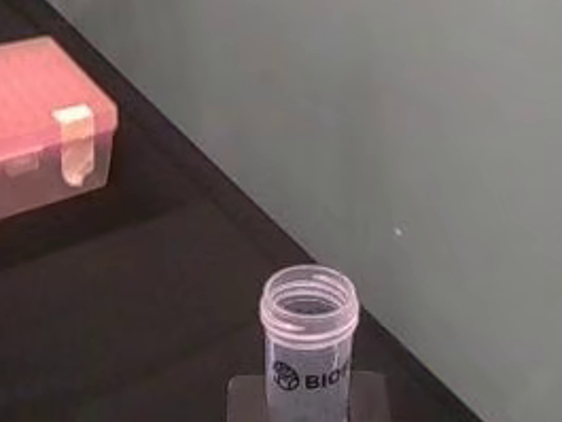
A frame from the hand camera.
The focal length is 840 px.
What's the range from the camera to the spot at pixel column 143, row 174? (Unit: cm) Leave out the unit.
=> 48.2
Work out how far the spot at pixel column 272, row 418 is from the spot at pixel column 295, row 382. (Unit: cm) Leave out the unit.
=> 1.0
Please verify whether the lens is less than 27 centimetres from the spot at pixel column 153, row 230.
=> no
